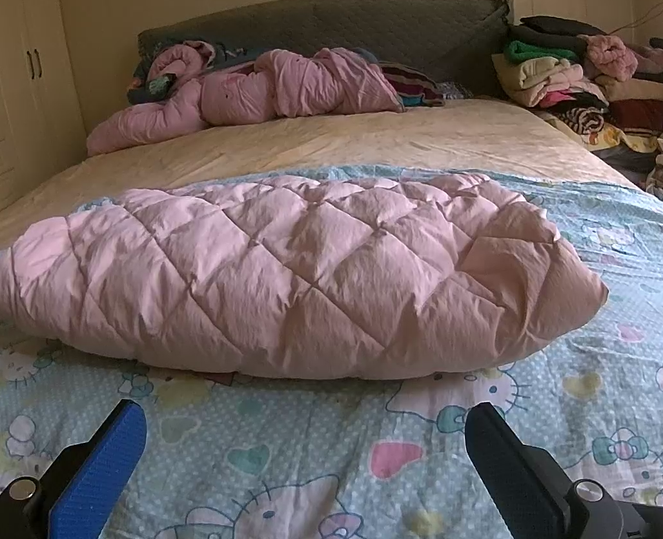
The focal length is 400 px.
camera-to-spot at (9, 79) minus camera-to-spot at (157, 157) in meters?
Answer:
0.45m, approximately.
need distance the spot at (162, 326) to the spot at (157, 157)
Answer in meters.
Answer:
Approximately 1.11m.
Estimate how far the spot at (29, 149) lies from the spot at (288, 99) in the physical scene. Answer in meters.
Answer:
Just about 1.86m.
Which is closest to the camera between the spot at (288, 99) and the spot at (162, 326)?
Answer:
I'd say the spot at (162, 326).
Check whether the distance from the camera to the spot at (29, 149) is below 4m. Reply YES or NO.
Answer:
YES
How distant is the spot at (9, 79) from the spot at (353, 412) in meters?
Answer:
The distance is about 2.78m.
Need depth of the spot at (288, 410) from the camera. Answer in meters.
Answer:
It's 0.28m away.
